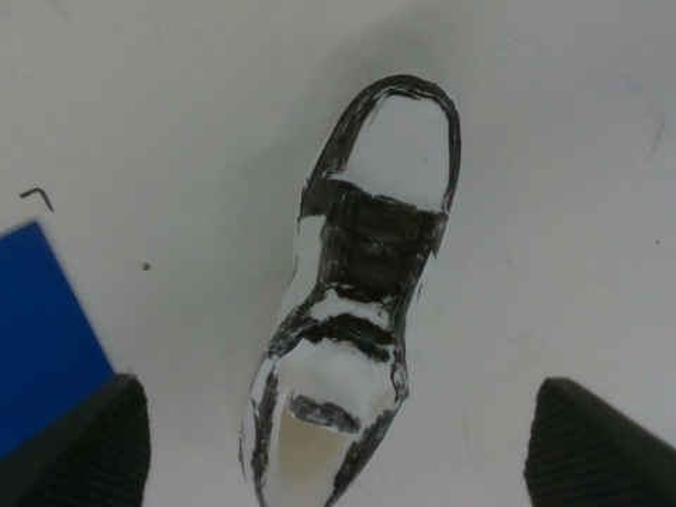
Would a 4 cm advance of the TCP along its approach vector fall short of the shoe near column 330, row 379?
yes
